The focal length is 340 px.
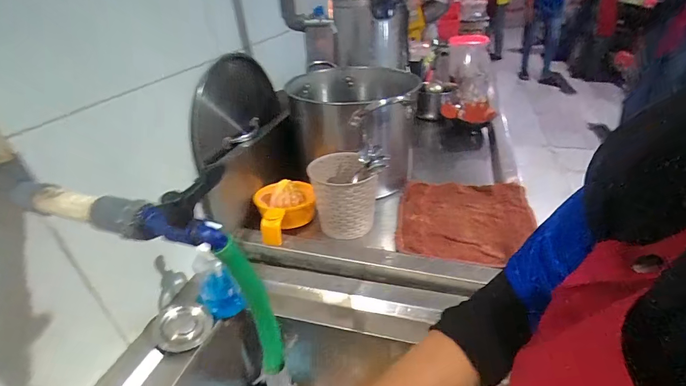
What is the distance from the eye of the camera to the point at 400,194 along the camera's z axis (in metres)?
0.832

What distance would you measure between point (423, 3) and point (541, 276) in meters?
2.623

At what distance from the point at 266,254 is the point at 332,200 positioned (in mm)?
174

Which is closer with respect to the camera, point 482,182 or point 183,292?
point 183,292

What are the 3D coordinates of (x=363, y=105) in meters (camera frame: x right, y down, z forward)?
(0.040, -0.173, 0.675)

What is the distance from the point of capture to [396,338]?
0.525 metres

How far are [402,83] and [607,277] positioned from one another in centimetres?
85.7

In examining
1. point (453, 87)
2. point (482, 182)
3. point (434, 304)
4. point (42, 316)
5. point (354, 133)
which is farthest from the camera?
point (453, 87)

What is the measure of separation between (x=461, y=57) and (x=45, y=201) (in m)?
1.822

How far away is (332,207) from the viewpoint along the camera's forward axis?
0.651m

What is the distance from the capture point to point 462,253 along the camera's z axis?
0.640 meters

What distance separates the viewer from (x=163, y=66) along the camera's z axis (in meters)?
1.001

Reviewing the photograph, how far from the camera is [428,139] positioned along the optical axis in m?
1.209

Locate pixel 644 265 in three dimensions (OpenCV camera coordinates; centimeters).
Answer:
(17.2, 4.2, 19.4)

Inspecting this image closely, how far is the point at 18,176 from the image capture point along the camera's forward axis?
0.331 metres

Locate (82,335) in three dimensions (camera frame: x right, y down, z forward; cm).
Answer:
(-34.4, 18.8, 44.7)

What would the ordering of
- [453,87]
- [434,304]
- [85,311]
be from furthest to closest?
[453,87] > [434,304] > [85,311]

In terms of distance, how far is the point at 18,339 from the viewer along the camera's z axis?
38.2cm

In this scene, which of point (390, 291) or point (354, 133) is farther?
point (354, 133)

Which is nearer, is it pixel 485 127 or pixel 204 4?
pixel 204 4

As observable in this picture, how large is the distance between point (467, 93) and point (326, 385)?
1.122 metres

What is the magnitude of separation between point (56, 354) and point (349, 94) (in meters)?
0.844

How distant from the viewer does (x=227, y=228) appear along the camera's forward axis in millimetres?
682
